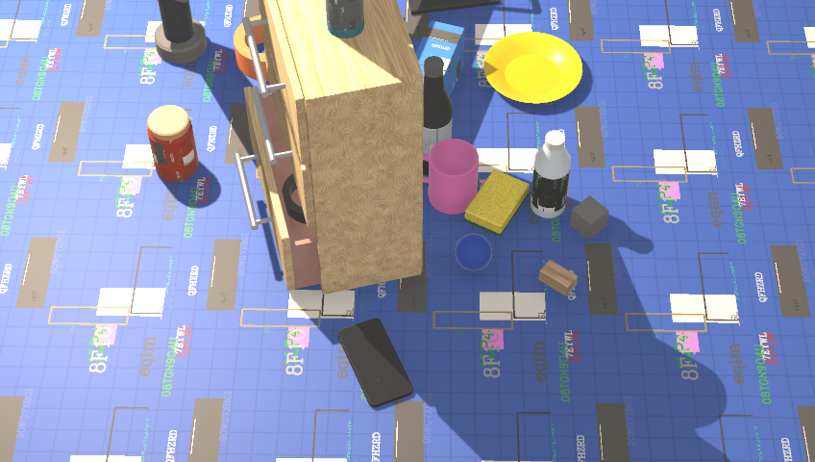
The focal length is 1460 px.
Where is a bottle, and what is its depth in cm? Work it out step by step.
Location: (551, 176)
Edges: (533, 172), (568, 176)
Size in pixels = √((568 − 533)² + (176 − 172)²) = 35 px
Physical size ≈ 5.5 cm
Distance from the camera = focal length × physical size / size in pixels = 1460 × 5.5 / 35 = 229.4 cm
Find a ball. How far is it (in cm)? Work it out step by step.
Location: (473, 252)
Edges: (455, 252), (491, 252)
Size in pixels = 491 − 455 = 36 px
Physical size ≈ 5.6 cm
Distance from the camera = focal length × physical size / size in pixels = 1460 × 5.6 / 36 = 227.1 cm
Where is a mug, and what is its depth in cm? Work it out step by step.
Location: (457, 165)
Edges: (450, 139), (450, 214)
Size in pixels = 214 − 139 = 75 px
Physical size ≈ 11.9 cm
Distance from the camera = focal length × physical size / size in pixels = 1460 × 11.9 / 75 = 231.7 cm
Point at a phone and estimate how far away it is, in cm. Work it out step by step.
Location: (375, 362)
Edges: (354, 372), (395, 352)
Size in pixels = √((395 − 354)² + (372 − 352)²) = 46 px
Physical size ≈ 6.9 cm
Distance from the camera = focal length × physical size / size in pixels = 1460 × 6.9 / 46 = 219.0 cm
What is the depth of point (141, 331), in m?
2.186
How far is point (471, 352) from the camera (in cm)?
216.1
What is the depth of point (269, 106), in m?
2.334
